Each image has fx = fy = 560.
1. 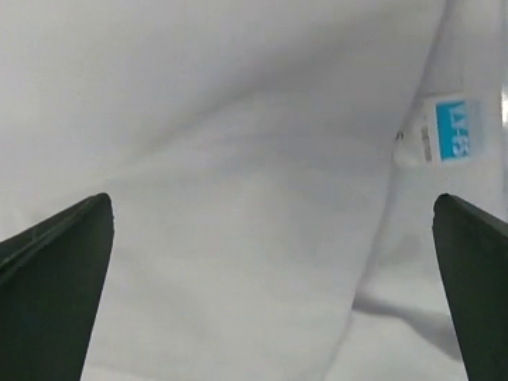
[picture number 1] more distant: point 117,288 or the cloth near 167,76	point 117,288
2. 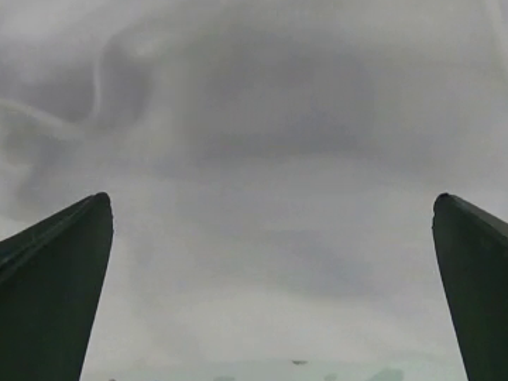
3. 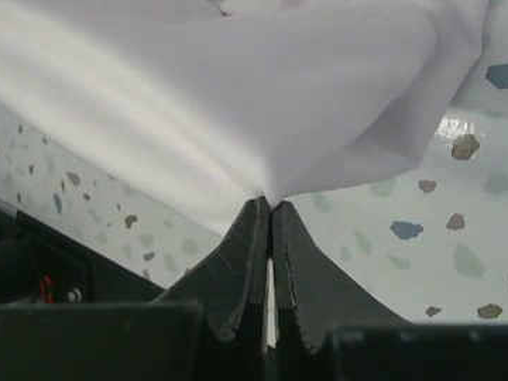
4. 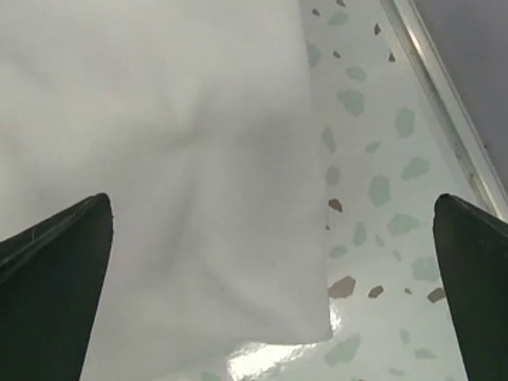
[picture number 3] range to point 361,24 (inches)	9.3
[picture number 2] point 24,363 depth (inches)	4.0
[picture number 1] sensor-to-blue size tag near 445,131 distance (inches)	7.4
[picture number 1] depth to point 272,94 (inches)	7.6
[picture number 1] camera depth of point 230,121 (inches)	7.9
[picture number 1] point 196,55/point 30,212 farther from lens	point 30,212
